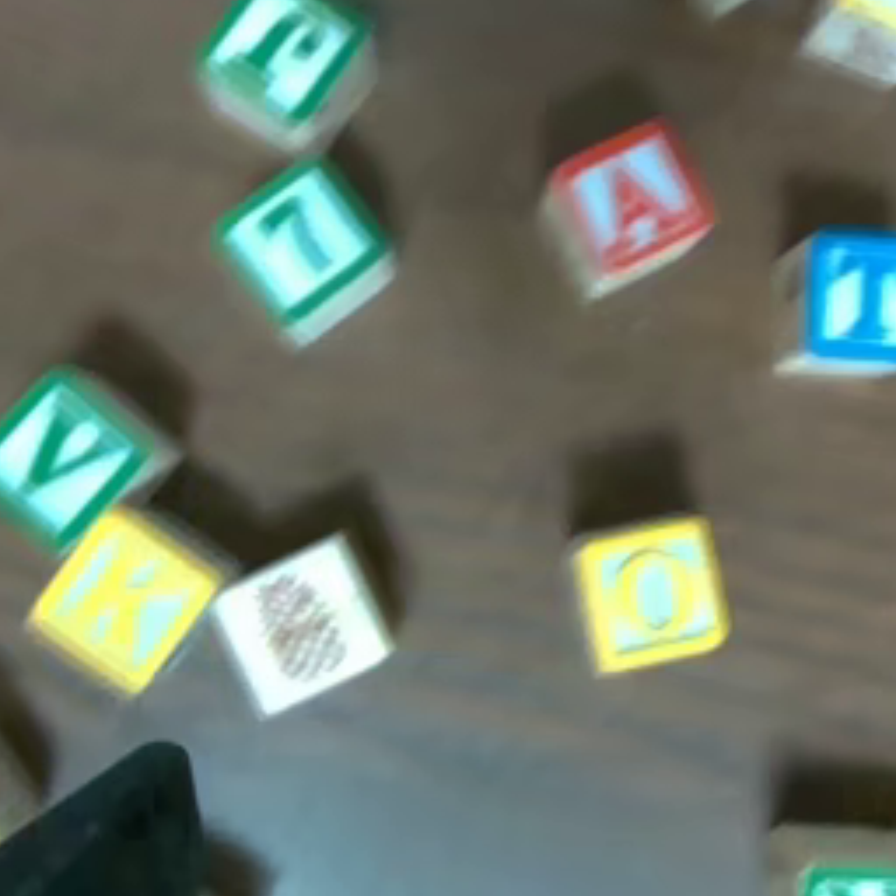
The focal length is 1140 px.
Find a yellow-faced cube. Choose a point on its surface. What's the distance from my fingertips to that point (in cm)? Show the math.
Where the fingertips would meet: at (542, 809), depth ≈ 9.5 cm
Yellow-faced cube: at (138, 582), depth ≈ 25.0 cm
Ahead = object depth - fingertip depth = 25.0 - 9.5 = 15.5 cm
Right of the fingertips ≈ -9.1 cm
Down from the fingertips ≈ 0.5 cm
Straight-line distance = sqrt(ahead^2 + right^2 + down^2) = sqrt(15.5^2 + (-9.1)^2 + 0.5^2) = 18.0 cm
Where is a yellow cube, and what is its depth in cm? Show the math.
Pixel: (652, 596)
Edge pixels: (581, 609), (718, 578)
Size in pixels = sqrt((718 - 581)^2 + (609 - 578)^2) = 140 px
True size ≈ 3.2 cm
Depth = focal length * true size / size in pixels = 1140 * 3.2 / 140 = 26.1 cm
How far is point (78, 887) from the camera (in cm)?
7.3
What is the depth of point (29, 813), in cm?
26.6
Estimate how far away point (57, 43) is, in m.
0.29
